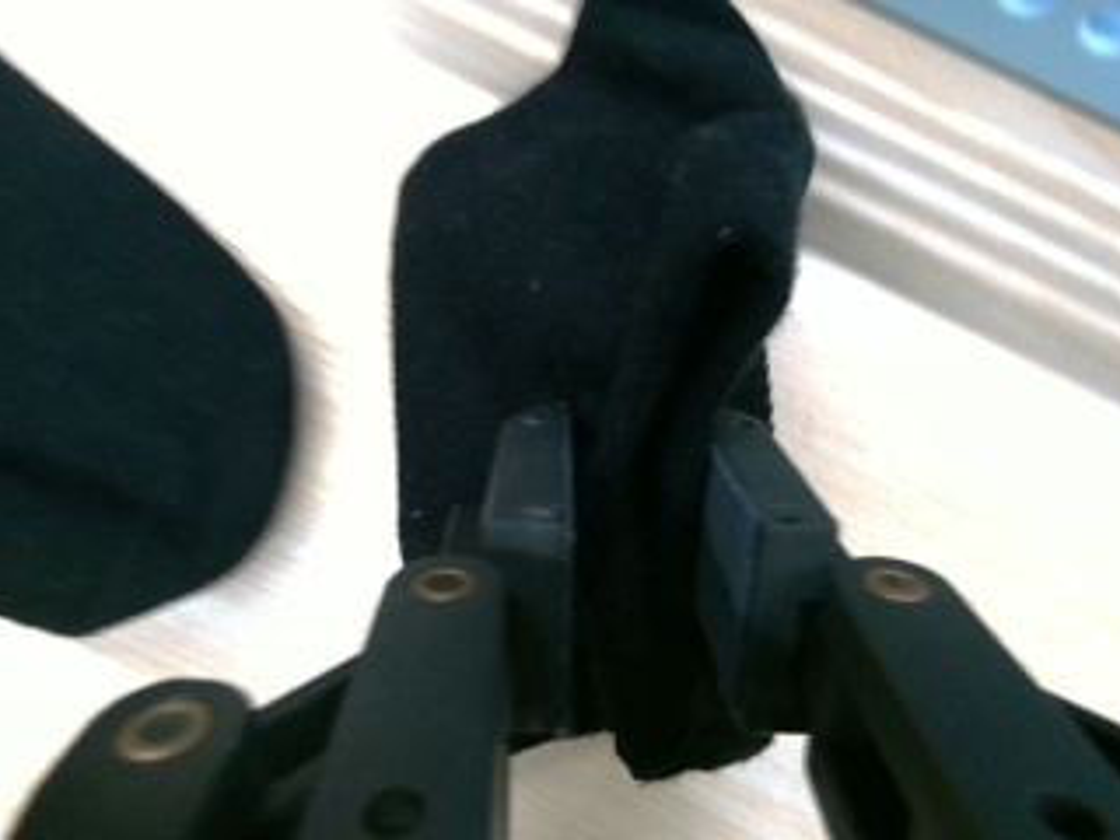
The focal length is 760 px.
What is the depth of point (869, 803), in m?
0.063
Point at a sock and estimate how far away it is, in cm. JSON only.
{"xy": [54, 358], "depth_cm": 12.2}
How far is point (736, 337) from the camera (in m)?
0.092
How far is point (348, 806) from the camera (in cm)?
4.7
